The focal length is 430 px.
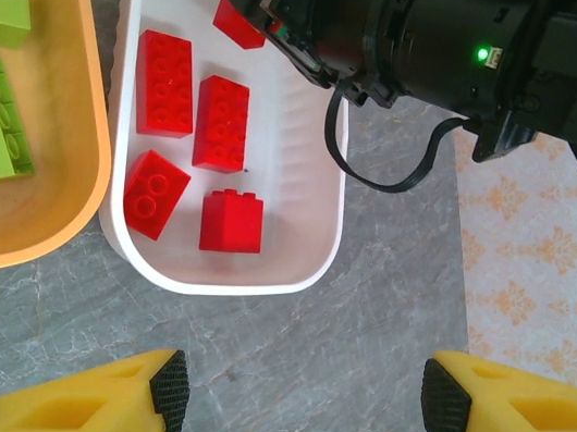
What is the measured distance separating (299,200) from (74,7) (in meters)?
0.192

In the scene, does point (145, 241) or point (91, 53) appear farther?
point (145, 241)

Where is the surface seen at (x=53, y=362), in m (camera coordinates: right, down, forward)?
(-0.135, 0.085, 0.249)

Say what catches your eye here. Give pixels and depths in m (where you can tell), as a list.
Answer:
- orange bin [78,173]: 0.221 m
- bench [392,222]: 0.459 m
- white bin [228,278]

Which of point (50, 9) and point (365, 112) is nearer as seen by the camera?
point (50, 9)

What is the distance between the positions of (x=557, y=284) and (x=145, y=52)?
0.516m

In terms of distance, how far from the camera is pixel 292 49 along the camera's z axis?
8.90 inches

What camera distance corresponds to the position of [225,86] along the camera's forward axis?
0.305 meters

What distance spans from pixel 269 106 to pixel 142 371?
299 millimetres

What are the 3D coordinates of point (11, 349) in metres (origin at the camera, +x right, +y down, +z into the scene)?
(-0.151, 0.073, 0.236)

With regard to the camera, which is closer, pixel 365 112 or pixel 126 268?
pixel 126 268

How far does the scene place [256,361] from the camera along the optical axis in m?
0.339

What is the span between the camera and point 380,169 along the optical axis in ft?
1.477

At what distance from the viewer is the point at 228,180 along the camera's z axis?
326 millimetres

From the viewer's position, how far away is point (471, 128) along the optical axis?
17.9 cm

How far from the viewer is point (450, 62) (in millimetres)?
167

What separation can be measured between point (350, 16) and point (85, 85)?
0.132 meters

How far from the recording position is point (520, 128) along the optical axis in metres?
0.163
